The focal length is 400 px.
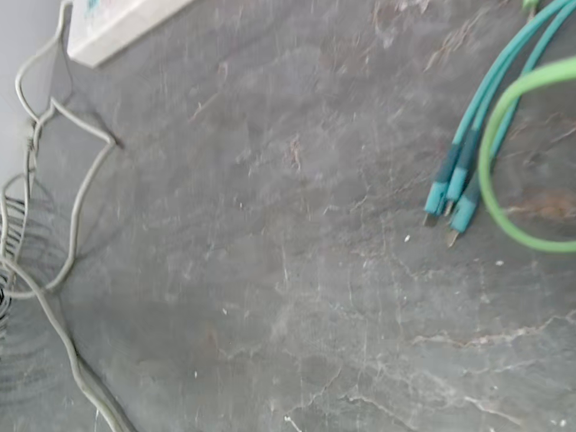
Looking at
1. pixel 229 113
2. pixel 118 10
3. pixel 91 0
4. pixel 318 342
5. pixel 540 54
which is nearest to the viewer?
pixel 540 54

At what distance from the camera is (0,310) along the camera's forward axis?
69.6cm

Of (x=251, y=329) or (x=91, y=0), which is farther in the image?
(x=91, y=0)

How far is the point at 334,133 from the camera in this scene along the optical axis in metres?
0.241

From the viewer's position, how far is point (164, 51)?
415 mm

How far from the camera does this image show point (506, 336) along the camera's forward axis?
0.506ft

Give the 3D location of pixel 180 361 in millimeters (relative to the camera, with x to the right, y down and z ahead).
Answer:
(-81, 107, 319)

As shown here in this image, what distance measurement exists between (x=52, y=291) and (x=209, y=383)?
0.330 metres

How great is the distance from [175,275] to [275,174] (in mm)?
129

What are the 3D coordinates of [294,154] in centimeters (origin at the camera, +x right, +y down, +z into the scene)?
(0.6, -3.7, 26.3)

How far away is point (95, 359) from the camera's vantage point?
0.421 m

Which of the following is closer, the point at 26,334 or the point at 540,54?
the point at 540,54

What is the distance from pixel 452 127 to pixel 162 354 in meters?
0.278

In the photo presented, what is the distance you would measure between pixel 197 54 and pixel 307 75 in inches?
5.77

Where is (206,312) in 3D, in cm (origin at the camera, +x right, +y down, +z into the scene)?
(-5.8, 6.8, 30.4)

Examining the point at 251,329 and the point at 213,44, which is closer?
the point at 251,329

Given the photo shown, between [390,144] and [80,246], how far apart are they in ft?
1.334

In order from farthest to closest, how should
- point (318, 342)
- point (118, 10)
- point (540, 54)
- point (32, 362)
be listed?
point (32, 362) → point (118, 10) → point (318, 342) → point (540, 54)

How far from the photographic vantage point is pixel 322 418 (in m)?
0.214

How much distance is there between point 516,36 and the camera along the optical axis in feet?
0.527

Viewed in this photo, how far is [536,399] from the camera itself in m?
0.142

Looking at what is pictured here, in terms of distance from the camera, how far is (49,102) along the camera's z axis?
651mm

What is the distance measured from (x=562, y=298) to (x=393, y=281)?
0.254ft
